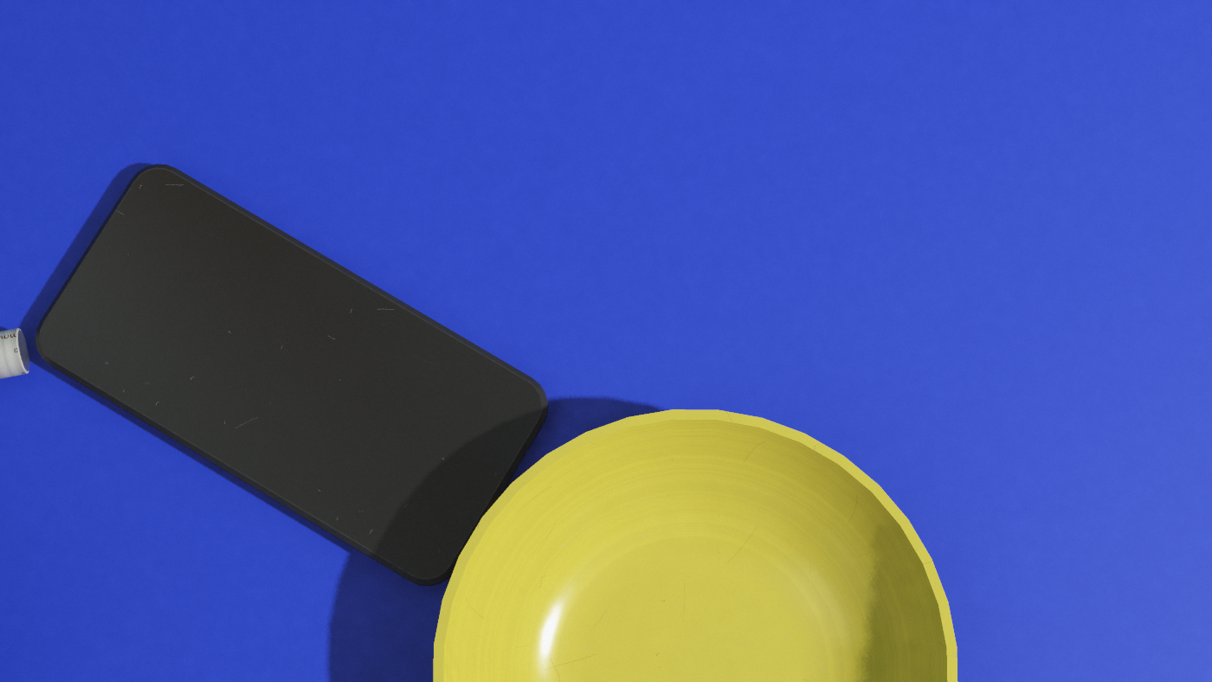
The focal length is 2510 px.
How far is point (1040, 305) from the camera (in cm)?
77.9
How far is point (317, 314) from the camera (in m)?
0.770
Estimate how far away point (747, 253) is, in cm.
78.2
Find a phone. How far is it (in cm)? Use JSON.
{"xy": [293, 373], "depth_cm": 76.7}
